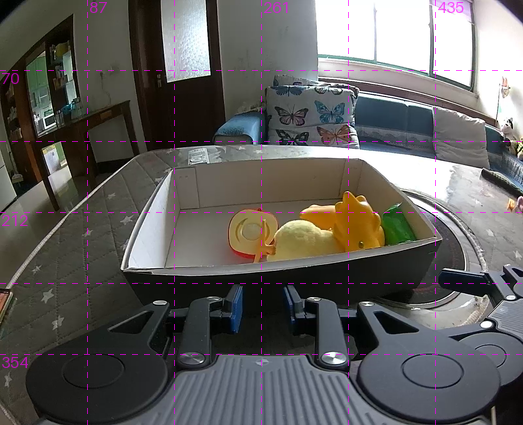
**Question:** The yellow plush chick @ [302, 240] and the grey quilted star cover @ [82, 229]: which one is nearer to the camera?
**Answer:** The yellow plush chick is closer to the camera.

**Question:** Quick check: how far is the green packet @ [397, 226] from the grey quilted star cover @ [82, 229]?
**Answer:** ~46.3 centimetres

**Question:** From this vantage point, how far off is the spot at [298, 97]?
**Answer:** 140.5 centimetres or so.

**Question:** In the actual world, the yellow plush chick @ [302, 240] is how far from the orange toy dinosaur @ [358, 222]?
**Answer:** Estimated: 5.1 centimetres.

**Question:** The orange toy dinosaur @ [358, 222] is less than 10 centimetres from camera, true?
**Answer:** nope

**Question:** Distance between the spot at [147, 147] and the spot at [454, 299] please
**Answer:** About 251.7 centimetres apart.

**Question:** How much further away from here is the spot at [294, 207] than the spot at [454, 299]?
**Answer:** The gap is 13.8 centimetres.

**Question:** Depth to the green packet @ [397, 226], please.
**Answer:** 22.7 centimetres or so.

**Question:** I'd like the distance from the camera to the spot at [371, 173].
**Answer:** It's roughly 30.3 centimetres from the lens.

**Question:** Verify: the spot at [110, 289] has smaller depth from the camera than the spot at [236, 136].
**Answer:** yep

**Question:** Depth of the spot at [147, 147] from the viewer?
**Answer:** It's roughly 211.6 centimetres from the lens.

